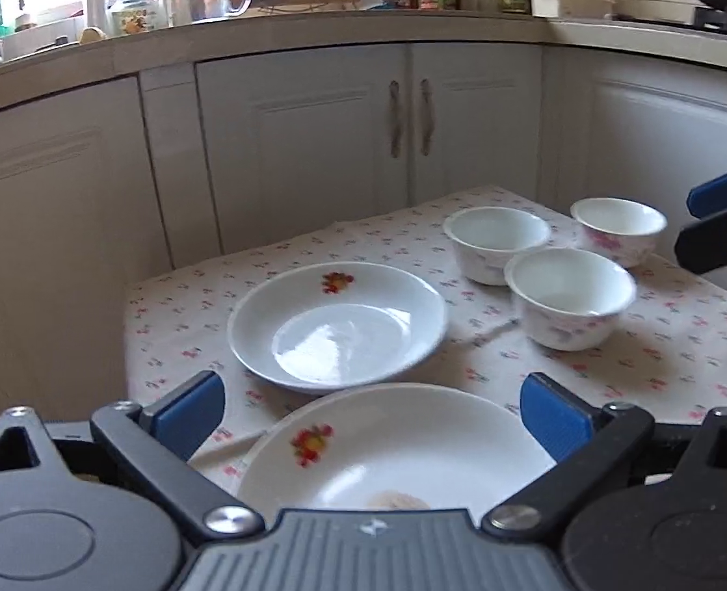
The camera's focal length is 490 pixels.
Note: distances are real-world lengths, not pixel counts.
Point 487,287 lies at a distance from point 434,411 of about 0.216 m.
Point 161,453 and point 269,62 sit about 0.722 m from each other.
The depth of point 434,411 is 0.303 m.
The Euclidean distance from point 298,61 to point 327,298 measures 0.443 m.
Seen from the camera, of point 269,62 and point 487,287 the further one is point 269,62.
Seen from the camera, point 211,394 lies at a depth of 0.127 m.
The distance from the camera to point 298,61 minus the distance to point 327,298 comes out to 0.231 m.
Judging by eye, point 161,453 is 0.079 m from the camera.
